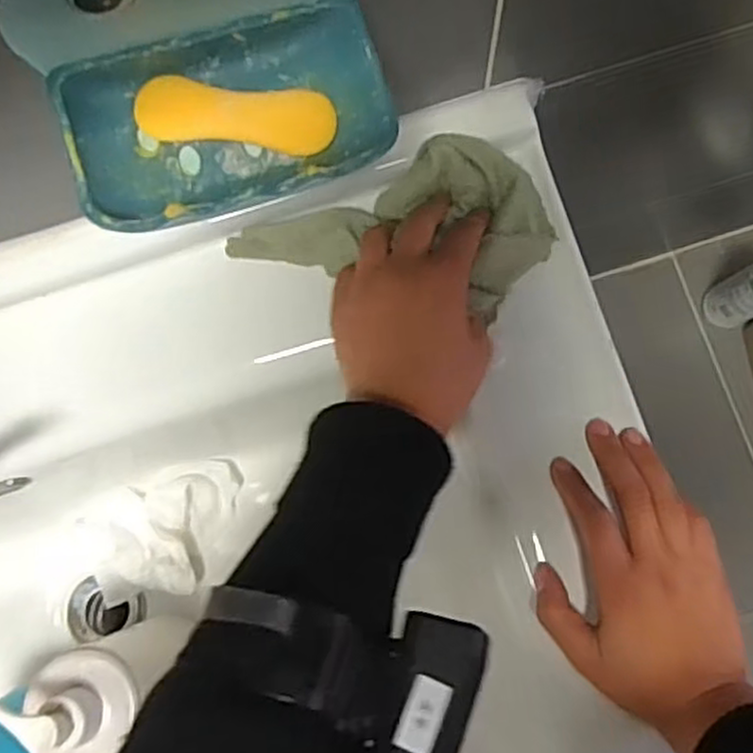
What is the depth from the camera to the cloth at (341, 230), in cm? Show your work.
Edge pixels: (226, 242), (498, 311)
Physical size across the view ≈ 16.9 cm
Size in pixels = √((498 − 226)² + (311 − 242)²) = 281 px
Focal length ≈ 740 px
Depth = focal length × physical size / size in pixels = 740 × 16.9 / 281 = 44.5 cm
